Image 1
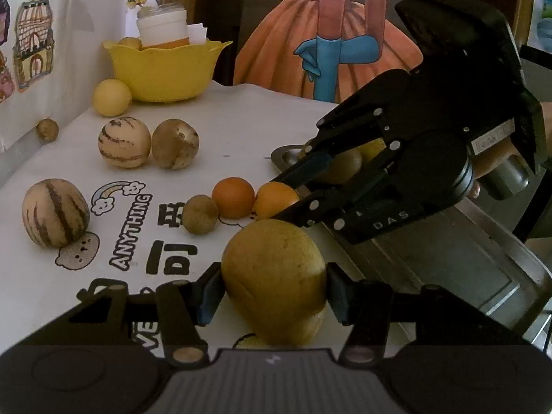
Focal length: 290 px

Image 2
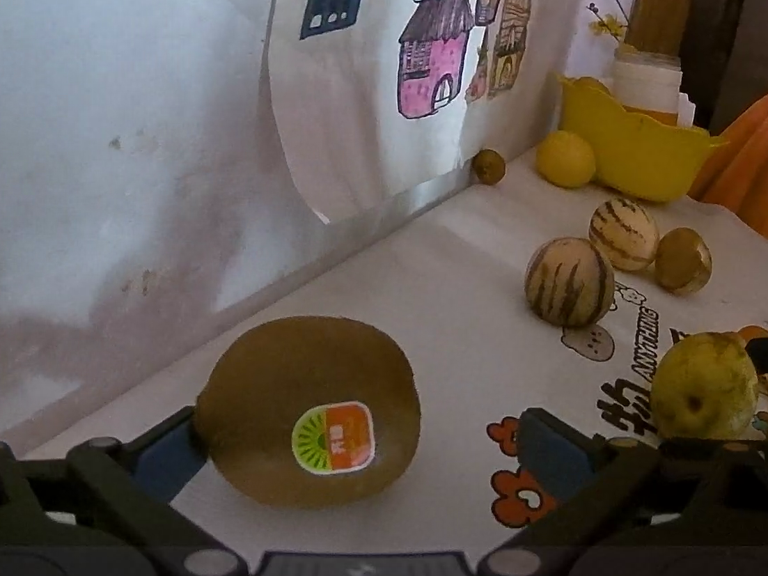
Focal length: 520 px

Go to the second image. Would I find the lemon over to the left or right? right
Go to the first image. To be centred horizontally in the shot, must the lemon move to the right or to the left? right
